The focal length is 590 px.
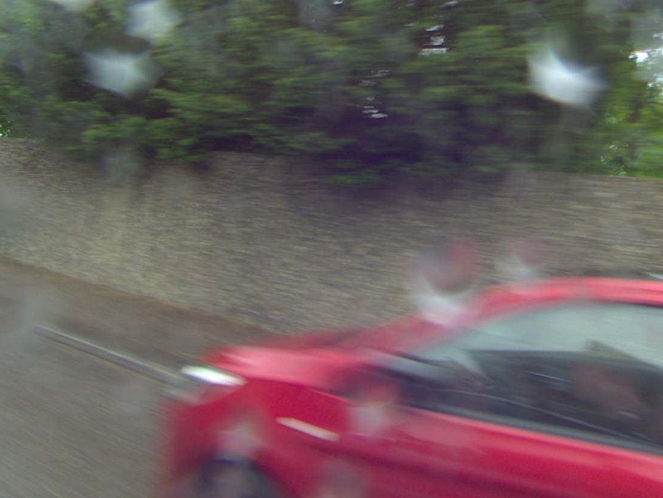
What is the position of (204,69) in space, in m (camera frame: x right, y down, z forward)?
(-1.18, -1.62, 5.64)

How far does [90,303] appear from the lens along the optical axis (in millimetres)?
8013

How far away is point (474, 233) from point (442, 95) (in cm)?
184

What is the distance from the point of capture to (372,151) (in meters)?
6.31

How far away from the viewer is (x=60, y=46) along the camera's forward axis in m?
8.48

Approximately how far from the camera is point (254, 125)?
19.8 feet

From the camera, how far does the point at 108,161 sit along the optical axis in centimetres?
975

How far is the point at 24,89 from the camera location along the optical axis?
29.8ft

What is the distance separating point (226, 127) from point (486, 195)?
9.02 ft

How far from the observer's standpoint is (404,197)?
6.74 m

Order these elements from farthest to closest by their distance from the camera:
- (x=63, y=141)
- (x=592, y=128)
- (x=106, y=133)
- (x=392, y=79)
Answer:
(x=63, y=141)
(x=106, y=133)
(x=592, y=128)
(x=392, y=79)

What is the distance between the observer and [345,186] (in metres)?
6.37

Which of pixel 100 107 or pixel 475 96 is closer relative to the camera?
pixel 475 96

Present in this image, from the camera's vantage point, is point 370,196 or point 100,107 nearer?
point 370,196

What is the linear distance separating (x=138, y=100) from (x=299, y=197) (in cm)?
377

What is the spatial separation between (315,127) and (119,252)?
469 centimetres

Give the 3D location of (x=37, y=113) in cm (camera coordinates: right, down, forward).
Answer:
(-430, -192, 908)

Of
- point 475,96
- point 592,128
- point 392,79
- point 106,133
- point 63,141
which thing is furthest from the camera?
point 63,141

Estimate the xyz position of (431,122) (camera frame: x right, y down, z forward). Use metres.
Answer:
(0.91, -1.09, 5.26)

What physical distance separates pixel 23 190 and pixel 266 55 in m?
7.59

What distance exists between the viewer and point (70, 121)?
8.70 meters

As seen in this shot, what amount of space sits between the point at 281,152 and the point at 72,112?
4.11 metres
